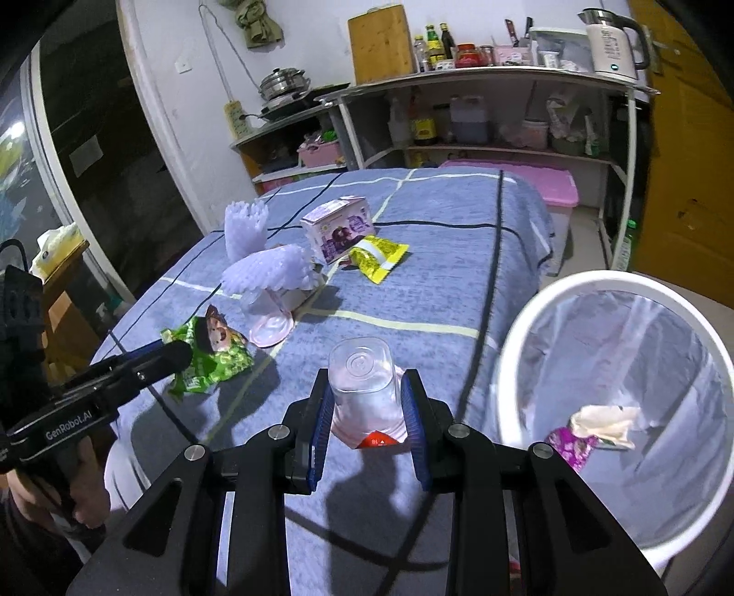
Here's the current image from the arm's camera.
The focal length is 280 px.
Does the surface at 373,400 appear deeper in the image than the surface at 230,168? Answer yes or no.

no

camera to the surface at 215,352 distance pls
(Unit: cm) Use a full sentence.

The camera sees the surface at 215,352 at a depth of 17.5 cm.

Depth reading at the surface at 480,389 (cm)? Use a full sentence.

The surface at 480,389 has a depth from the camera of 16.2 cm.

